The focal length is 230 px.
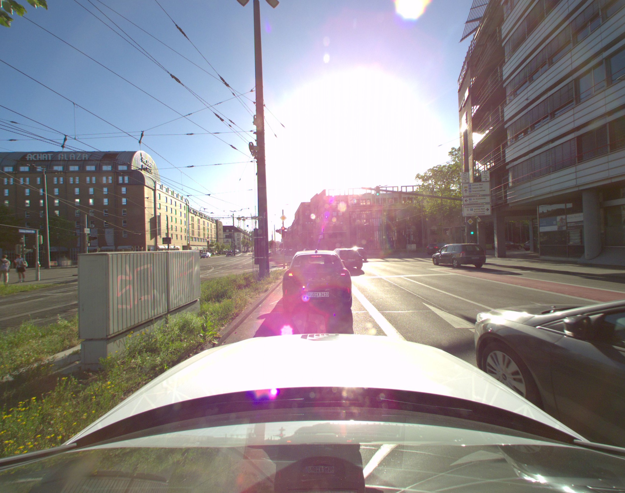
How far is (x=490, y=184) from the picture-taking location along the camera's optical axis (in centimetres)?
1984

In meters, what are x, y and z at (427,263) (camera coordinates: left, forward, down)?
(-9.03, 19.13, 1.53)

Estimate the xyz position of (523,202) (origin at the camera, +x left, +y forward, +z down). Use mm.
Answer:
(-15193, 17214, -3138)

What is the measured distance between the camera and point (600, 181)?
1214 cm

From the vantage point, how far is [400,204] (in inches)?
2947

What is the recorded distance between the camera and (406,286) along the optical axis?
874 centimetres

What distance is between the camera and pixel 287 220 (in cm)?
1819

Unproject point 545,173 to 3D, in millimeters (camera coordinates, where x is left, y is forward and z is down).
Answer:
(-15001, 15324, -4619)

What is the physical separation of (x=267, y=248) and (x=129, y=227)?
2609 inches

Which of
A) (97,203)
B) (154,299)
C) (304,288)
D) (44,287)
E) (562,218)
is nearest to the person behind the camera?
(154,299)

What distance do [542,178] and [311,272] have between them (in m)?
18.6

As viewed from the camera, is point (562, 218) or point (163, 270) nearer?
point (163, 270)

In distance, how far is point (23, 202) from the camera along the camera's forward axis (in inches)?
2288

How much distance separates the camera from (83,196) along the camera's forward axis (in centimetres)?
5882

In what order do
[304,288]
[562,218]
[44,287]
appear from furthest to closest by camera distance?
[562,218] > [44,287] > [304,288]

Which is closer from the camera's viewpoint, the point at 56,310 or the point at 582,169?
the point at 56,310

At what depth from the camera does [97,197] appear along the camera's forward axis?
59.0 metres

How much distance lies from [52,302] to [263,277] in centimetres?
754

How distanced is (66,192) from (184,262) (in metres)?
81.9

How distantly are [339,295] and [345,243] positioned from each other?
69.6m

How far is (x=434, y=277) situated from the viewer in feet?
36.2

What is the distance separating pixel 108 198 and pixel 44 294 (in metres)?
64.4

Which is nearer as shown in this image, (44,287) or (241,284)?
(241,284)
